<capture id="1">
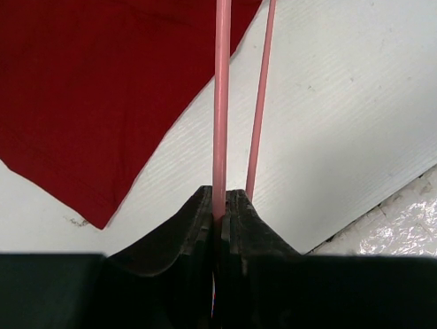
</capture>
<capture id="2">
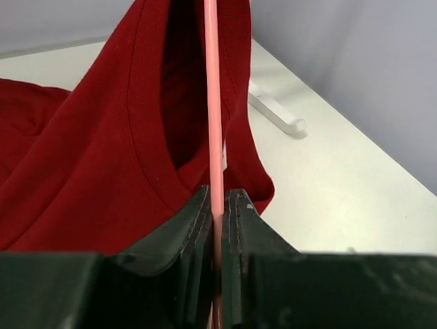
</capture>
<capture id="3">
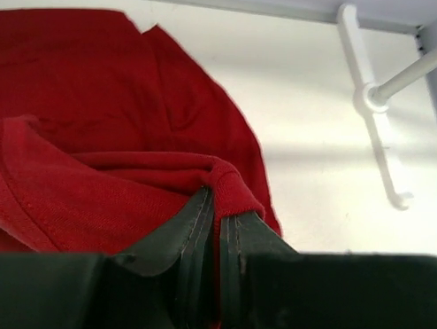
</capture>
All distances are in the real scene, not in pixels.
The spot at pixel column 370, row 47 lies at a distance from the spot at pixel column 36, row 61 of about 22.2 inches.
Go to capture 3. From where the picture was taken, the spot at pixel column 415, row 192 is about 22.9 inches away.
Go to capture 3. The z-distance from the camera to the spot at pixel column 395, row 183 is 21.6 inches.
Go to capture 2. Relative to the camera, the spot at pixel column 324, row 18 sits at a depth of 27.1 inches.
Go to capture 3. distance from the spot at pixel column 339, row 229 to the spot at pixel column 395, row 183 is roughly 5.0 inches
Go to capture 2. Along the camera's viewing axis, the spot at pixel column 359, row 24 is 25.3 inches out.
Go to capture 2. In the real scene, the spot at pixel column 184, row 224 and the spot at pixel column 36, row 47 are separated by 23.2 inches, point to point.
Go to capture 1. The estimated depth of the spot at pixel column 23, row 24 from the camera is 10.0 inches.
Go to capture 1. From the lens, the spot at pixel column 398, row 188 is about 11.8 inches away.
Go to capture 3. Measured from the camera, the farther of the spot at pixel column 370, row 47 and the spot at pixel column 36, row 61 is the spot at pixel column 370, row 47.
